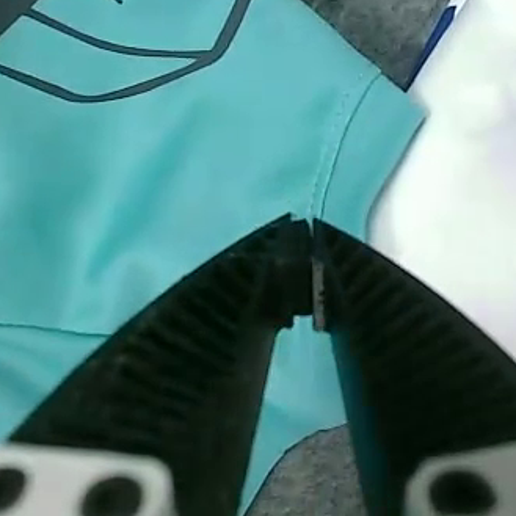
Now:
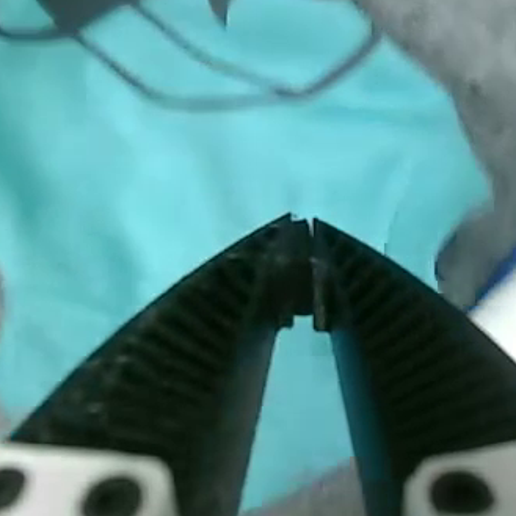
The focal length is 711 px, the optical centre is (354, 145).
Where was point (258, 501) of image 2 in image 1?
hidden
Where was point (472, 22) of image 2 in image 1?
out of view
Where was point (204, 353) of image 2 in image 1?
on the gripper
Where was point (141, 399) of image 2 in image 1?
on the gripper
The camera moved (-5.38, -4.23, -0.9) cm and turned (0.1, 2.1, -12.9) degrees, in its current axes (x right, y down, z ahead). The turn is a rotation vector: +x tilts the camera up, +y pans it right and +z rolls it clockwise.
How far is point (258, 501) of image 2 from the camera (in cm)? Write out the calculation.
Match in image 1: hidden, so can't triangulate
Depth by eye ≈ 28.2 cm
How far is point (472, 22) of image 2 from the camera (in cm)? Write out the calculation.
Match in image 1: out of view, so can't triangulate
Depth by eye ≈ 23.5 cm
